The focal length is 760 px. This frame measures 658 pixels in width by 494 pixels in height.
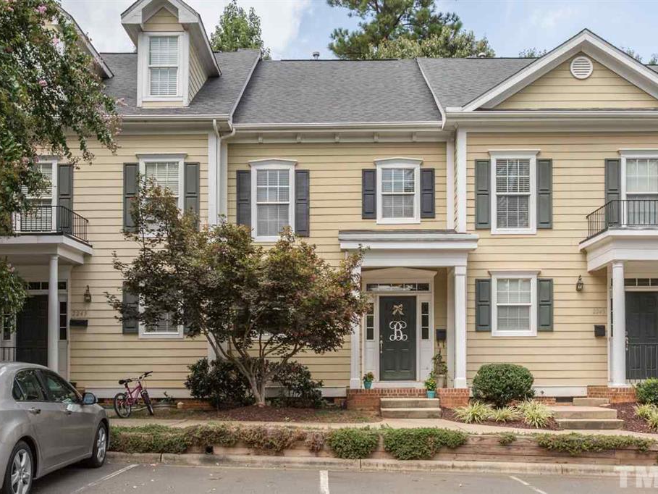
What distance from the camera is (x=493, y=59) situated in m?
21.2

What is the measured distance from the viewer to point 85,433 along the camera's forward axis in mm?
9615

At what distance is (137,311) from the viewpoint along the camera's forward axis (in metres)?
14.6

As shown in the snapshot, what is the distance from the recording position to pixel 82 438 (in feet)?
31.2

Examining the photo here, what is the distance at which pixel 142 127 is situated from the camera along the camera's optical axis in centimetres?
1691

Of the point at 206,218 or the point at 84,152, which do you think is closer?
the point at 84,152

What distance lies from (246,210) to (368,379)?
4.63 metres

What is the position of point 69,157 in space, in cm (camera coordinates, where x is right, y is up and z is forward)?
(-434, 149, 1281)

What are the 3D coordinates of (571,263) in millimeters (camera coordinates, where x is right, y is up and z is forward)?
(5330, -358, 16719)

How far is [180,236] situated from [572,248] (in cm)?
856

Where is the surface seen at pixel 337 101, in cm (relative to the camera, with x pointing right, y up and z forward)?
(21, 356, 1864)

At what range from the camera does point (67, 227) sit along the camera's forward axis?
55.0ft

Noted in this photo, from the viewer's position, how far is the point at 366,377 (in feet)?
54.0

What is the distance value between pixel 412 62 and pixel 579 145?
630 cm

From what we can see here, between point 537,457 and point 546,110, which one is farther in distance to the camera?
point 546,110

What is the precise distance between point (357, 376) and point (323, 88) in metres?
7.71

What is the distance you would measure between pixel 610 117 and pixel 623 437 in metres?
7.81

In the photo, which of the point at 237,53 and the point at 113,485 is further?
the point at 237,53

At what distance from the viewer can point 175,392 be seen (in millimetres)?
16682

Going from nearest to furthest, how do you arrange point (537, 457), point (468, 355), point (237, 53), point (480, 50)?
point (537, 457)
point (468, 355)
point (237, 53)
point (480, 50)

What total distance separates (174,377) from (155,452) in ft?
18.9

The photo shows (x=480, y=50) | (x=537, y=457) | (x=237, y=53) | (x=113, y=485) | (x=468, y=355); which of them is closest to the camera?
(x=113, y=485)

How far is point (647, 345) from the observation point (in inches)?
650
